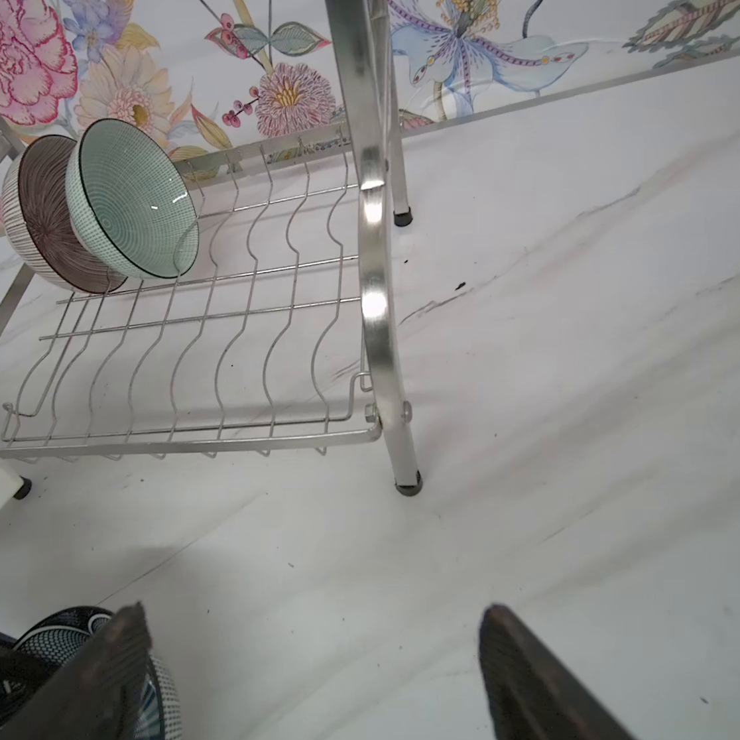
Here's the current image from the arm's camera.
Along its own axes, the gripper should go toward the pale green bowl at (132, 199) by 0.14 meters to the left and 0.04 meters up.
The dish rack at (376, 304) is positioned to the gripper's right.
For the fingertips to be even with the pink radial-lined bowl at (40, 214), the arm must advance 0.28 meters.
